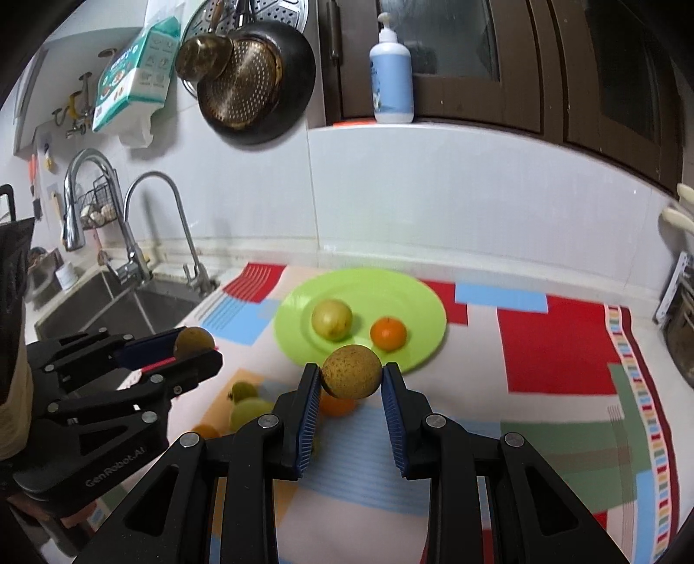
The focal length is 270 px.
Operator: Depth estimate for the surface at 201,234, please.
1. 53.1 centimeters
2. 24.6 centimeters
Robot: 1. 53.1 centimeters
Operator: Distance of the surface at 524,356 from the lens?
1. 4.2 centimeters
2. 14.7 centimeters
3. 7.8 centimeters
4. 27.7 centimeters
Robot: 4. 27.7 centimeters
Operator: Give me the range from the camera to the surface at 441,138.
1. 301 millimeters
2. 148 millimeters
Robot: 1. 301 millimeters
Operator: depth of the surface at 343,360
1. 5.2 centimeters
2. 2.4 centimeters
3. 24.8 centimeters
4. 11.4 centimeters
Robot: 4. 11.4 centimeters
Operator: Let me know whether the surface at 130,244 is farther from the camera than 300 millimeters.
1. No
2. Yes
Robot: 2. Yes
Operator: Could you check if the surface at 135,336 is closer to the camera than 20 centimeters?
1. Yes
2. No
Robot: 2. No
